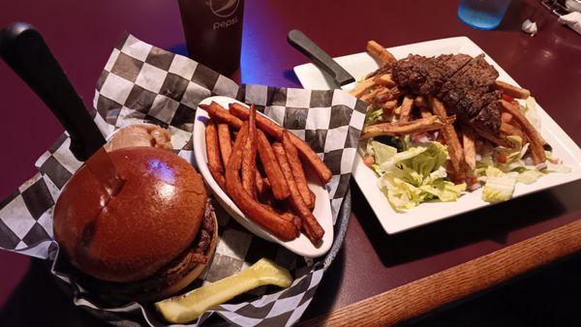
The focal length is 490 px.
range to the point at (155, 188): 38.0 centimetres
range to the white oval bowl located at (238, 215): 40.6 centimetres
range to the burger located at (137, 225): 36.4 centimetres
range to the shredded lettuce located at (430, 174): 47.0 centimetres
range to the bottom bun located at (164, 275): 37.7 centimetres
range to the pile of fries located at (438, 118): 47.5 centimetres
